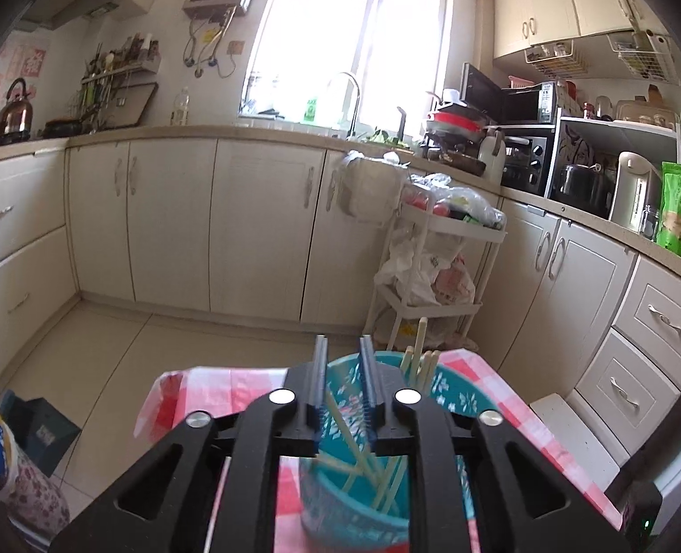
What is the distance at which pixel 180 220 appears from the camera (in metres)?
0.84

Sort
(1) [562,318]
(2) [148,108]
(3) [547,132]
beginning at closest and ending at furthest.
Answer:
1. (1) [562,318]
2. (3) [547,132]
3. (2) [148,108]

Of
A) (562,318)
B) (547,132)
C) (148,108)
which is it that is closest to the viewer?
(562,318)

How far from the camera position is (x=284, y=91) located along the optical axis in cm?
121.3

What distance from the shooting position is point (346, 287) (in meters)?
1.05

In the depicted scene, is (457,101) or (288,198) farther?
(457,101)

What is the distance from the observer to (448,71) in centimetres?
119.1

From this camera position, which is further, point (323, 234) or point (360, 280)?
point (360, 280)

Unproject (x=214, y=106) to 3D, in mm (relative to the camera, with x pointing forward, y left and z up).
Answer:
(1105, 649, 877)

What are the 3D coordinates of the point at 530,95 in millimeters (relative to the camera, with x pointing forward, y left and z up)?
(935, -1005, 955)

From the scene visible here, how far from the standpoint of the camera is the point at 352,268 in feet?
3.34

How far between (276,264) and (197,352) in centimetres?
44.9

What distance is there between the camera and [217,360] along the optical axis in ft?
2.90

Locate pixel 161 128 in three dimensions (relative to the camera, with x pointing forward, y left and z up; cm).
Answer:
(69.0, 61.9, 50.8)

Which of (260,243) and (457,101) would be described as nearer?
(260,243)

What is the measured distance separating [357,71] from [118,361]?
180.0 cm

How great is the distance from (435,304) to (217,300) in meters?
0.81

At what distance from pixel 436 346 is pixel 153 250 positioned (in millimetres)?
1131

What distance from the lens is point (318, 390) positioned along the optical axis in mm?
82

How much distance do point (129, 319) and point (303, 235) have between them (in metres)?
0.85

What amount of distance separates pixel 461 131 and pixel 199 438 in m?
1.37

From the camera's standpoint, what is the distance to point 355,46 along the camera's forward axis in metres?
1.16

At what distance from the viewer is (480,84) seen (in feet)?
3.39
